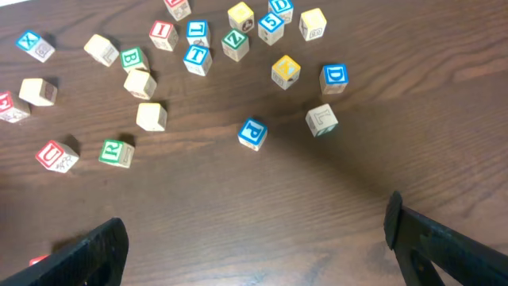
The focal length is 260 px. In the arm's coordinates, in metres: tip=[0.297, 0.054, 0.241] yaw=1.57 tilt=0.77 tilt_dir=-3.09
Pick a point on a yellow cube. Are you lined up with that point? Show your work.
Yellow cube: at (313, 20)
Spot straight below the gripper: (262, 233)
Offset right in the picture ≈ 0.078 m
Offset up in the picture ≈ 0.303 m
Picture right, in the arm's axes = (cos(yaw), sin(yaw)) = (cos(1.57), sin(1.57)) = (0.001, 1.000)
Picture up, in the arm's axes = (-sin(yaw), cos(yaw)) = (-1.000, 0.001)
Move = offset right * picture right + offset up * picture up = 0.078 * (0.001, 1.000) + 0.303 * (-1.000, 0.001) = (-0.303, 0.078) m
New position = tip + move = (0.297, 0.054) + (-0.303, 0.078) = (-0.006, 0.132) m
Distance to move = sqrt((-0.303)^2 + 0.078^2) = 0.313 m
Lined up (within 0.02 m)? 0.313 >= 0.02, so no
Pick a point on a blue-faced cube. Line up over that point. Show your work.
Blue-faced cube: at (252, 133)
Spot straight below the gripper: (262, 233)
Offset right in the picture ≈ -0.012 m
Offset up in the picture ≈ 0.123 m
Picture right, in the arm's axes = (cos(yaw), sin(yaw)) = (cos(1.57), sin(1.57)) = (0.001, 1.000)
Picture up, in the arm's axes = (-sin(yaw), cos(yaw)) = (-1.000, 0.001)
Move = offset right * picture right + offset up * picture up = -0.012 * (0.001, 1.000) + 0.123 * (-1.000, 0.001) = (-0.123, -0.012) m
New position = tip + move = (0.297, 0.054) + (-0.123, -0.012) = (0.174, 0.042) m
Distance to move = sqrt((-0.123)^2 + (-0.012)^2) = 0.124 m
Already lined up (within 0.02 m)? 0.124 >= 0.02, so no
